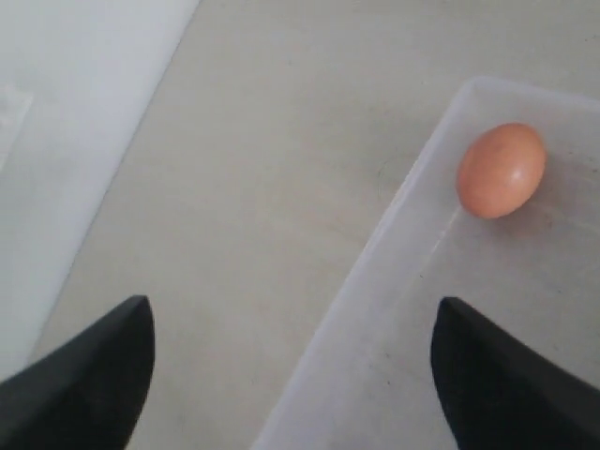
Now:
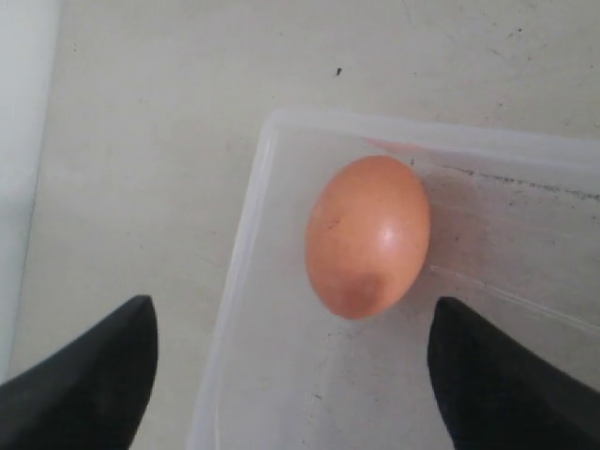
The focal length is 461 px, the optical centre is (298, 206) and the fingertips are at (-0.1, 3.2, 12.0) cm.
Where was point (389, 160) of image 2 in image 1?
[527, 128]
